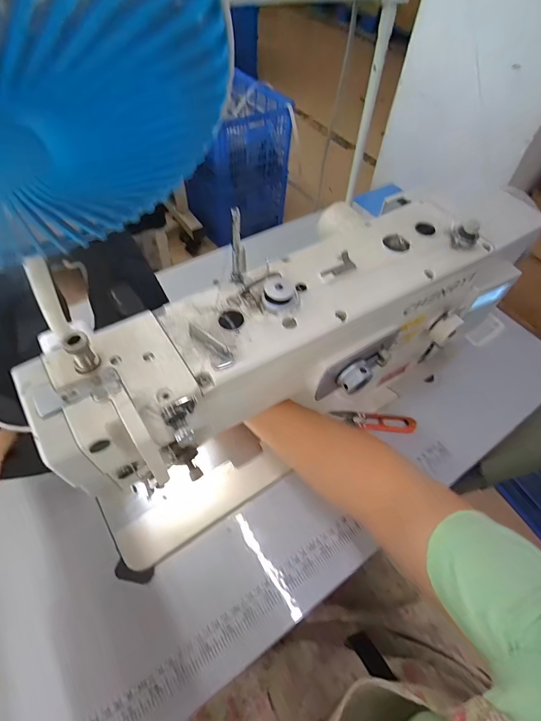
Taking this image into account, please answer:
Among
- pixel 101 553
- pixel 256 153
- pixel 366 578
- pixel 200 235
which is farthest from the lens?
pixel 200 235

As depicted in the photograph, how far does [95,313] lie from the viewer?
44.4 cm

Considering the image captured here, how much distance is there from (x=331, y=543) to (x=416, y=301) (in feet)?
0.93

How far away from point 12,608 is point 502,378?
0.79 metres

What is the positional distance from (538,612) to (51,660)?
410 mm

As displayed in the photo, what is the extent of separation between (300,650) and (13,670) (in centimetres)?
33.7

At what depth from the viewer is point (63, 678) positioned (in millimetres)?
355

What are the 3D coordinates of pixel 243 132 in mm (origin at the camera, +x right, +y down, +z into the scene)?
(-106, -912, 1455)

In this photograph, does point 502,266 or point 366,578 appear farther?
point 366,578

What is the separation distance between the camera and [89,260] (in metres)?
0.43

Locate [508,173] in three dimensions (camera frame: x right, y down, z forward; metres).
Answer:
(0.712, -0.563, 1.094)

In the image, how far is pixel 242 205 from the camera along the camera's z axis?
5.662 ft

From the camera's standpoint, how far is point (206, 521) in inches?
17.18

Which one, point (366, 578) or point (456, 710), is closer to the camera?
point (456, 710)

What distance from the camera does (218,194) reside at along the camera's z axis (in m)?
1.57

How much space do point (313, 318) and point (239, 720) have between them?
0.51 m

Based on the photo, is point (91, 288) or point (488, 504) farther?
point (488, 504)

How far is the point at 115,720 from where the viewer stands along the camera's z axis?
0.34 meters

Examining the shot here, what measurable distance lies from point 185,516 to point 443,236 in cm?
41.9

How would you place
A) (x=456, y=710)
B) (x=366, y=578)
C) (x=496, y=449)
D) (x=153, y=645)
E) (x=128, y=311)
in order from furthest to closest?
(x=496, y=449) → (x=366, y=578) → (x=128, y=311) → (x=153, y=645) → (x=456, y=710)

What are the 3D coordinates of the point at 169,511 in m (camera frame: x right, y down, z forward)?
(-0.117, 0.173, 0.438)

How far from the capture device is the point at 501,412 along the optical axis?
0.75 metres

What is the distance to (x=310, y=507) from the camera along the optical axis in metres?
0.45
